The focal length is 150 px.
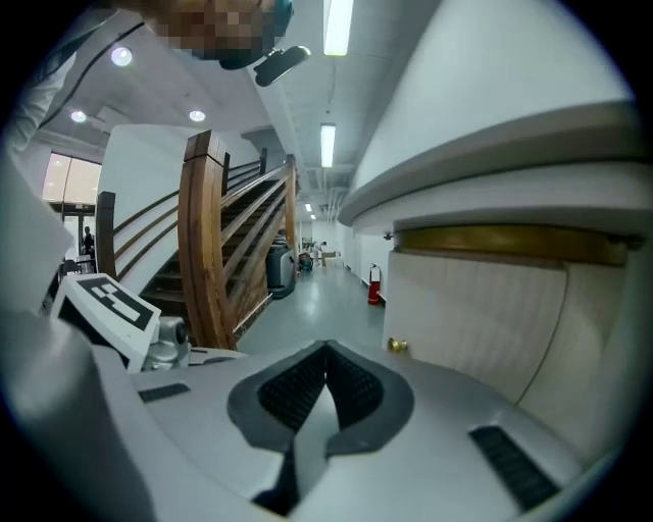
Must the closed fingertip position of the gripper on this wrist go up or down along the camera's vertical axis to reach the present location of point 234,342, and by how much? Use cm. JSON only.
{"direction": "down", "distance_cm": 40.2}

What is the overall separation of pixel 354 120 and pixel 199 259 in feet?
8.73

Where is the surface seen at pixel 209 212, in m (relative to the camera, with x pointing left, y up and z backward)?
(0.551, 0.237, -0.595)

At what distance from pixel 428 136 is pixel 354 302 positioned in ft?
5.76

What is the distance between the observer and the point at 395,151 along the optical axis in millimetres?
1197

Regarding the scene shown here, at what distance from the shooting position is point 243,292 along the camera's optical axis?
3.904 feet

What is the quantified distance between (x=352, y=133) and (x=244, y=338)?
3.17 meters

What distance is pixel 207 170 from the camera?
537 mm

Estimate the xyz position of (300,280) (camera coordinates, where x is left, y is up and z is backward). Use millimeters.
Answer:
(533, -341, -2930)

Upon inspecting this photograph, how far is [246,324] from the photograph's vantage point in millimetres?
1168

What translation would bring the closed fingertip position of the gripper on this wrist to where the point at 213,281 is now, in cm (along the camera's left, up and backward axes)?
(54.0, -3.6, -53.0)

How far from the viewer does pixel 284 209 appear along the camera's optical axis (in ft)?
7.86

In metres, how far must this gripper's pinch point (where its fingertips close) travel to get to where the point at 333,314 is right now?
1.51

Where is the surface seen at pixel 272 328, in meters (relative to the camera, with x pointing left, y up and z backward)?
(0.479, -0.570, -1.237)

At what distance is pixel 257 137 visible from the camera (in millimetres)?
4030

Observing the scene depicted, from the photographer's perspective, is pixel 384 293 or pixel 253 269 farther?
pixel 384 293

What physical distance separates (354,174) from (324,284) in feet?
7.88

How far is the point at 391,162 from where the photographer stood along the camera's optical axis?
132.1 centimetres

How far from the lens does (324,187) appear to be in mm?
3948

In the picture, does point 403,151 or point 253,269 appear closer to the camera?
point 403,151

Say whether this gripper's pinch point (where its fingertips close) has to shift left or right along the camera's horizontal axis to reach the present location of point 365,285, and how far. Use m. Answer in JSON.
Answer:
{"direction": "right", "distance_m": 0.629}

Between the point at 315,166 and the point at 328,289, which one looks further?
the point at 315,166

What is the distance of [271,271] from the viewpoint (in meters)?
1.86

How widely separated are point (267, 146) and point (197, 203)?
525.4 centimetres

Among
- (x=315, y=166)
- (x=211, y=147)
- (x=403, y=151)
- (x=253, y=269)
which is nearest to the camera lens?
(x=211, y=147)

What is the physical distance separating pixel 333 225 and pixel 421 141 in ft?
15.14

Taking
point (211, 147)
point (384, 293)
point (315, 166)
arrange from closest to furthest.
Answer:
point (211, 147), point (384, 293), point (315, 166)
